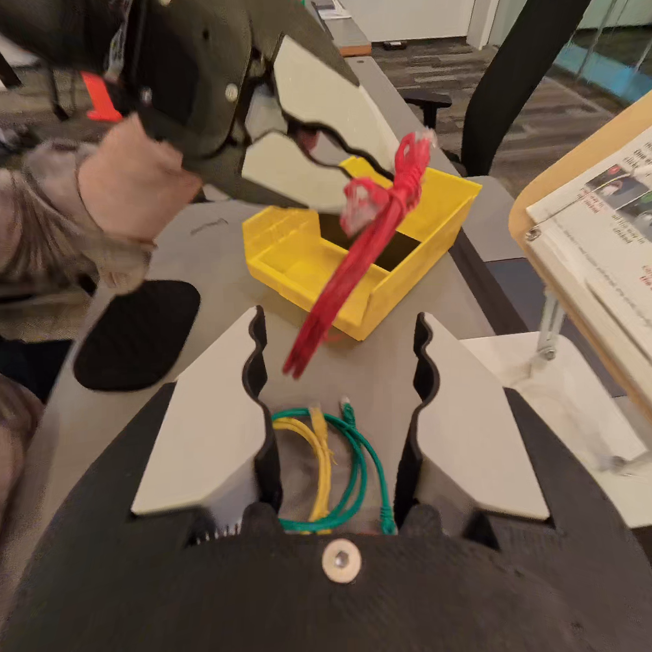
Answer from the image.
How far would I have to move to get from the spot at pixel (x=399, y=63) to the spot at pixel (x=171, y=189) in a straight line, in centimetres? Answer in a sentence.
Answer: From the spot at pixel (x=399, y=63) to the spot at pixel (x=171, y=189) it is 466.9 centimetres.
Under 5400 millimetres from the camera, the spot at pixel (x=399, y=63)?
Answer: yes
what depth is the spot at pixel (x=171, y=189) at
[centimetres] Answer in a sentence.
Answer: Seen from the camera, the spot at pixel (x=171, y=189) lies at a depth of 28.3 centimetres.
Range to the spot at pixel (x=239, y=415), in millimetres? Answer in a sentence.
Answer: Relative to the camera, the spot at pixel (x=239, y=415) sits at a depth of 80 millimetres.
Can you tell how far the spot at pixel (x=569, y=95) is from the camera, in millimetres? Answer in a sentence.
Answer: The camera sees the spot at pixel (x=569, y=95) at a depth of 2963 millimetres.
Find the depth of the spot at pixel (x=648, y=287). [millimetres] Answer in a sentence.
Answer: In camera coordinates, the spot at pixel (x=648, y=287) has a depth of 204 millimetres.
